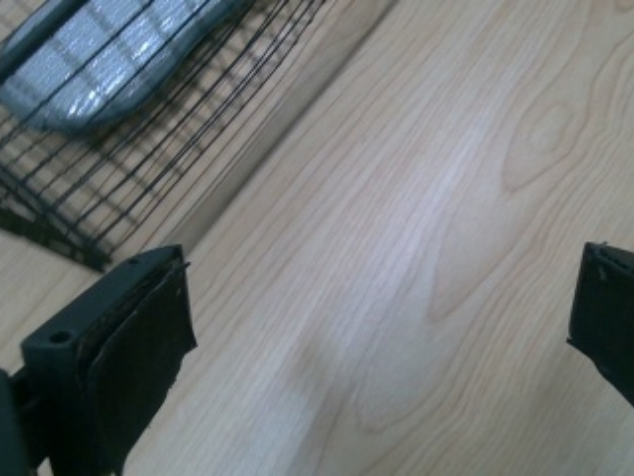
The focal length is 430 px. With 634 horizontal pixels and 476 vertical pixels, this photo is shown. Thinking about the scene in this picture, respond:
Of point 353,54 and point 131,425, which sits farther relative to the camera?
point 353,54

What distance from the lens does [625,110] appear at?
0.522 ft

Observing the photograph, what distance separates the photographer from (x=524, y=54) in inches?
6.99

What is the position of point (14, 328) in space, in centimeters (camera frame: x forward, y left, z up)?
(17.9, 12.3, -3.7)

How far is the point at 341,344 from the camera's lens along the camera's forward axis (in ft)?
0.492

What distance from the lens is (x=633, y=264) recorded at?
0.075m

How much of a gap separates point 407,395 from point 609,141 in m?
0.120

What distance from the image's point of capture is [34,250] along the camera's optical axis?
191 millimetres

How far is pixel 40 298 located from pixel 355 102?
0.511 feet

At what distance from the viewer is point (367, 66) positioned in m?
0.190

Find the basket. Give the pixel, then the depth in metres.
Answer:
(62,187), 0.195 metres

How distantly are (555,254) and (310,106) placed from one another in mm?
115

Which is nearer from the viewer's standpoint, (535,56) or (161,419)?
(161,419)

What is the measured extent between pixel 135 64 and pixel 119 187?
5.4 cm

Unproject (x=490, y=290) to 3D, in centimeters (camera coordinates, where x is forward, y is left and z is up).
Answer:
(14.6, -6.0, -1.8)

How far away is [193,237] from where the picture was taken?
176 millimetres

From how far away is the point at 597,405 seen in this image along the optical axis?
0.128 metres

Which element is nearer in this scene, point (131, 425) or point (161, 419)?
point (131, 425)
